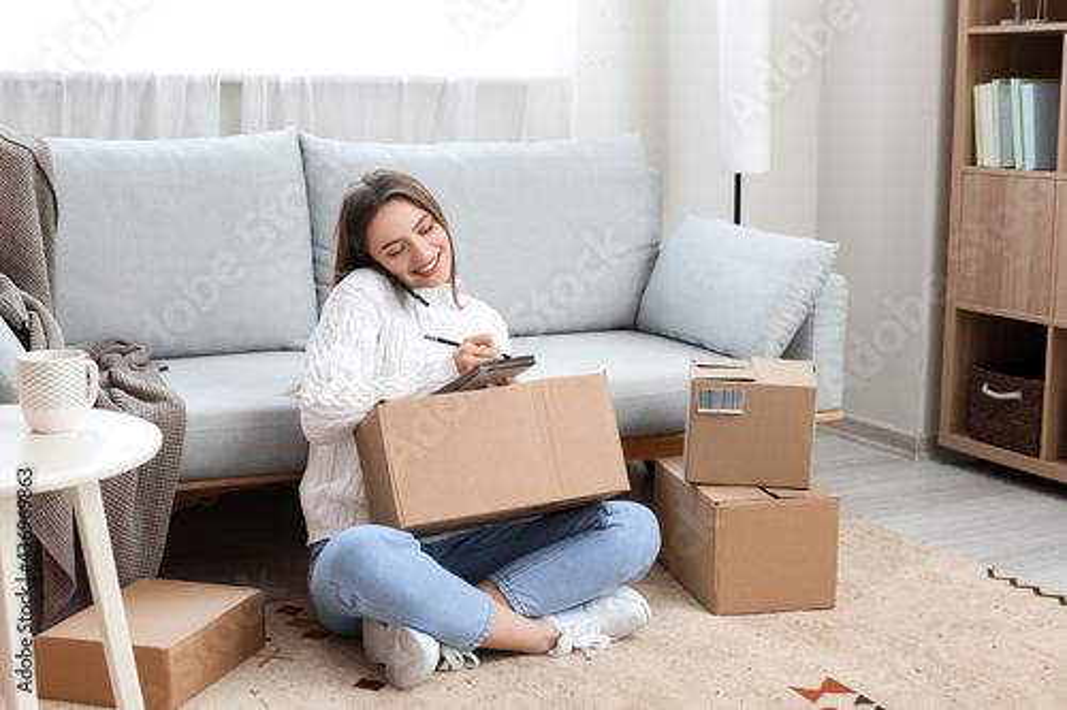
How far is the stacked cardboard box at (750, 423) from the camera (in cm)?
229.5
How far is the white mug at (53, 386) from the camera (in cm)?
156.2
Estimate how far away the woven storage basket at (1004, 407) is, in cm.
320.7
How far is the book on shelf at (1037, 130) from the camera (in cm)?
305.9
